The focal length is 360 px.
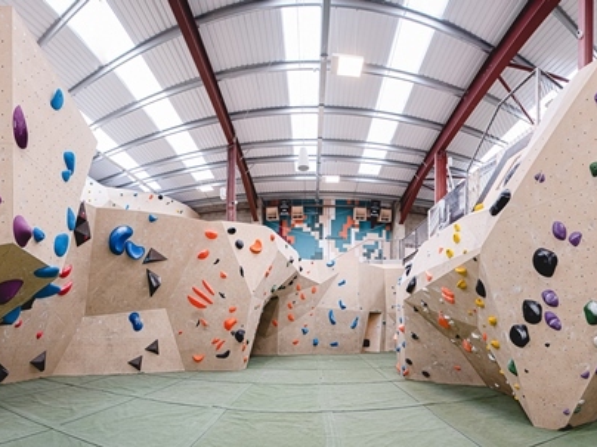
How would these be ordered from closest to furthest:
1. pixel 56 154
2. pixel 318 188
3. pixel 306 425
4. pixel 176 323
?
pixel 56 154, pixel 306 425, pixel 176 323, pixel 318 188

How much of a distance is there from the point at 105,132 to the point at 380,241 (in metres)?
11.6

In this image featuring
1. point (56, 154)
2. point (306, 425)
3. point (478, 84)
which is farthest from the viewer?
point (478, 84)

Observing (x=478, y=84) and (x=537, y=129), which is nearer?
(x=537, y=129)

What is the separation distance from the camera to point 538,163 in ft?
10.0

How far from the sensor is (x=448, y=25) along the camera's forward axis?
6445mm

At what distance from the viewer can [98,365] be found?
17.0 feet

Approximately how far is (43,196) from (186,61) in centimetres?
564

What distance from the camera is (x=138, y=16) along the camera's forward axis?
6011 mm

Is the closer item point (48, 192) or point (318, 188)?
point (48, 192)

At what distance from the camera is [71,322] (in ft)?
16.5

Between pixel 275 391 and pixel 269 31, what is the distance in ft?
20.0

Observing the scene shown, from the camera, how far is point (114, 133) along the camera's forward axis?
9508 mm

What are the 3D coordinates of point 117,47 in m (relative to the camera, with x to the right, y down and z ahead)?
(-3.42, -3.31, 6.59)

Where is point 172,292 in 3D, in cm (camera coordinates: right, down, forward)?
(-208, 113, 575)

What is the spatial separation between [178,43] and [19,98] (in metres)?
5.14

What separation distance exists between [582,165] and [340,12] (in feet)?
15.9

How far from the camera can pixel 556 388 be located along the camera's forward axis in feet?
10.4

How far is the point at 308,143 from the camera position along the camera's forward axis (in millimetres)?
10895

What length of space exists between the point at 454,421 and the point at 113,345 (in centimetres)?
470

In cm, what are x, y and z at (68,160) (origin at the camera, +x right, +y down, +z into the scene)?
(-188, -52, 284)

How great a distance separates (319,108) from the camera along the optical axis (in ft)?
28.8

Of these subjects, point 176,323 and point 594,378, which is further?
point 176,323
